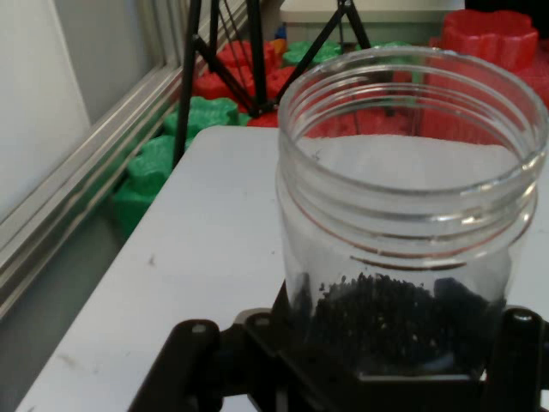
How far back from the lens is the white table @ 197,258? Round it.

The white table @ 197,258 appears at a camera distance of 54 centimeters.

Measure the straight-line distance from pixel 45,299 to pixel 218,93. Round it.

Pixel 45,299 and pixel 218,93 sit about 49 centimeters from each other.

What distance is pixel 256,292 from the camera at? Round it.

The z-distance from the camera to pixel 256,292 is 49 centimeters.

Depth estimate for pixel 178,186, please. Round it.

The distance from the camera to pixel 178,186 is 65 centimeters.

Less than 60 centimeters from the camera: is that where pixel 45,299 is?

No

Work out how far pixel 262,215 is from the camera's viewpoint. Round it.

The depth of pixel 262,215 is 59 centimeters.

how far away is pixel 69,130 from the camera in this shot
Round it.

The camera is separated from pixel 69,130 by 79 centimeters.

